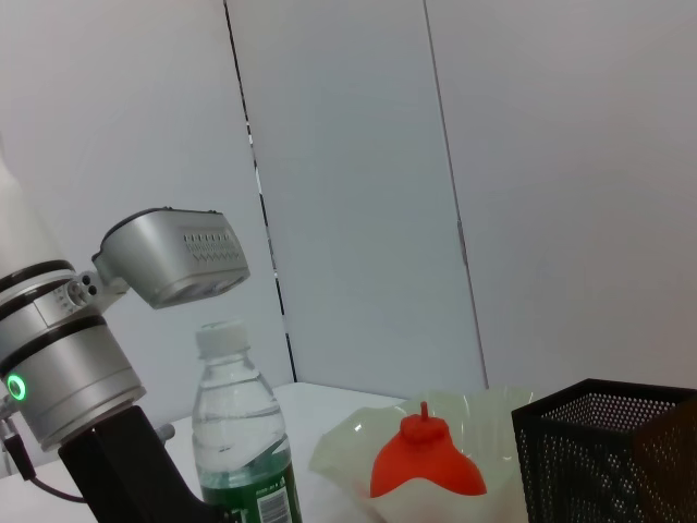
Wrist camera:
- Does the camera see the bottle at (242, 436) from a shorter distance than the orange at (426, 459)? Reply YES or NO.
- YES
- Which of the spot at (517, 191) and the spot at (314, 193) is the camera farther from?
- the spot at (314, 193)
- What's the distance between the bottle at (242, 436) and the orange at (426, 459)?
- 143 mm
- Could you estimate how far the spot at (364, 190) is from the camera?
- 822 mm
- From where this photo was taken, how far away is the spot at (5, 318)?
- 344 mm
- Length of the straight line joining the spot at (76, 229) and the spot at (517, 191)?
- 567 mm
